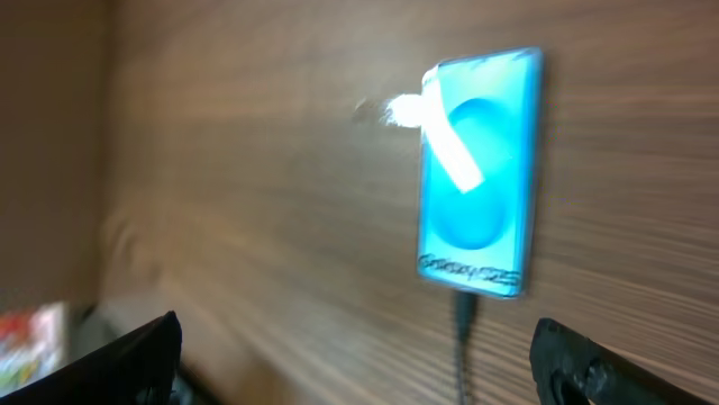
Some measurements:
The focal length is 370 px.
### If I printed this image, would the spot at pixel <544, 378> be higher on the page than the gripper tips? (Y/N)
N

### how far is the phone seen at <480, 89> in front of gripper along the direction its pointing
~16.0 cm

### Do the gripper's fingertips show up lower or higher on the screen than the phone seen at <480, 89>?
lower

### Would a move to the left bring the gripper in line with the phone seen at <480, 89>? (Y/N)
N

